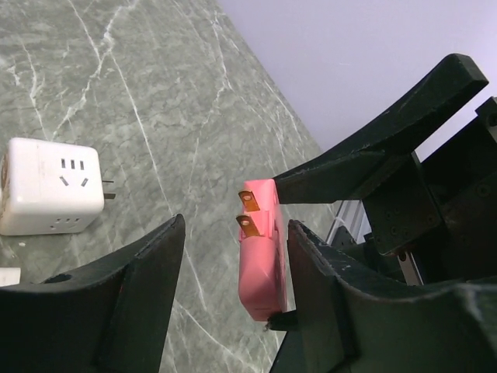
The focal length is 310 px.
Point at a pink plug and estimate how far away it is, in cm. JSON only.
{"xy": [261, 280], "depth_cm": 12.6}
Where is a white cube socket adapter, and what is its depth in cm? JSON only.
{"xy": [52, 190], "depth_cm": 20.5}
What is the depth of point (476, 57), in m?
0.539
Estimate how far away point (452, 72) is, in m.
0.131
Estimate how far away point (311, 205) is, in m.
0.560
